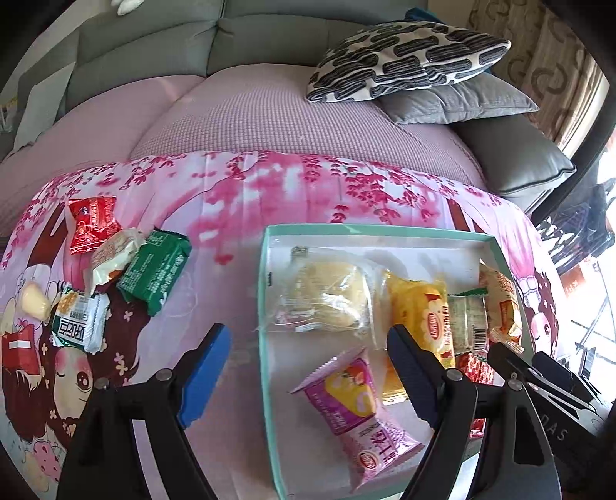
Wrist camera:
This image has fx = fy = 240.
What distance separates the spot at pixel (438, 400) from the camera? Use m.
It's roughly 0.060 meters from the lens.
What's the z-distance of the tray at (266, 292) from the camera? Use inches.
About 6.8 inches from the camera.
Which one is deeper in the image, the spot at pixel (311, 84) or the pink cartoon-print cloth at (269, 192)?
Farther: the spot at pixel (311, 84)
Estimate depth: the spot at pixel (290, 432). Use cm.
The spot at pixel (290, 432) sits about 14.8 centimeters away.
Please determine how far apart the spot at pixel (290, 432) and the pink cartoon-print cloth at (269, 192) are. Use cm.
My estimate is 23.9 centimeters.
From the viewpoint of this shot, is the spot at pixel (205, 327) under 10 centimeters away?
Nope.
